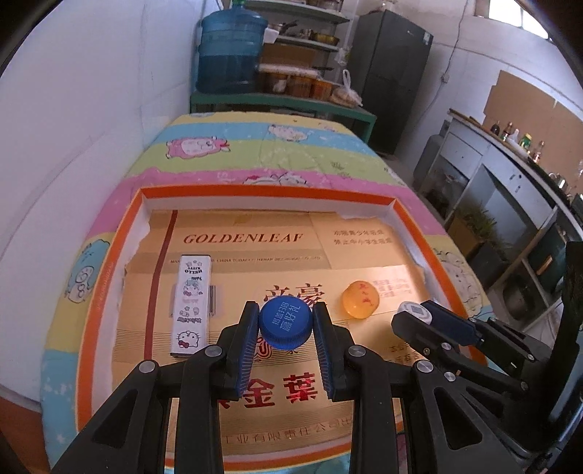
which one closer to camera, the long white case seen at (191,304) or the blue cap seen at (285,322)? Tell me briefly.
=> The blue cap, I think.
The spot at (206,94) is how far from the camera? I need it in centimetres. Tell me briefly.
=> Roughly 69 cm from the viewpoint.
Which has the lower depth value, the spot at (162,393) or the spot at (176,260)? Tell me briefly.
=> the spot at (162,393)
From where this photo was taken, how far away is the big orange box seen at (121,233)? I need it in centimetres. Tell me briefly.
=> 15 cm.
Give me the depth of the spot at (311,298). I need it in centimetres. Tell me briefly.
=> Close to 17 cm.
